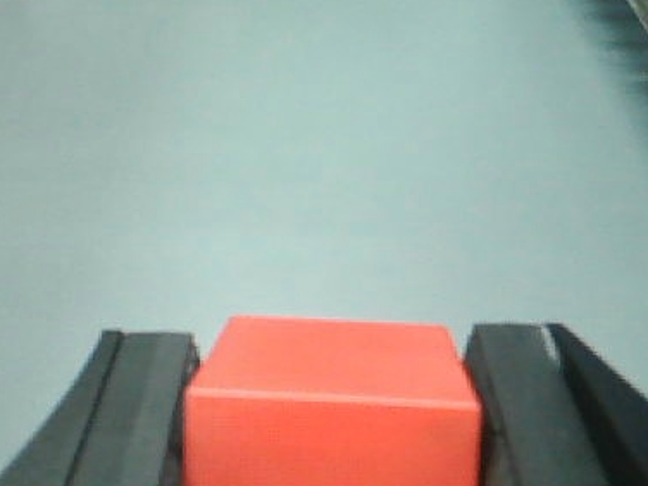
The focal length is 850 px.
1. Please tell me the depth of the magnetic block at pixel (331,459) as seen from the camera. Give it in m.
0.100 metres
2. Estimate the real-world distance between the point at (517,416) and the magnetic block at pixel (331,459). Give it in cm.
2.2 centimetres
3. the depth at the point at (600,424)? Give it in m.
0.094 metres
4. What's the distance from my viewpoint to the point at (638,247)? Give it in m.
1.587 metres
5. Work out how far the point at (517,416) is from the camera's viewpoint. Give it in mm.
99 millimetres
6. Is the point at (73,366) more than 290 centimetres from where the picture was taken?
No
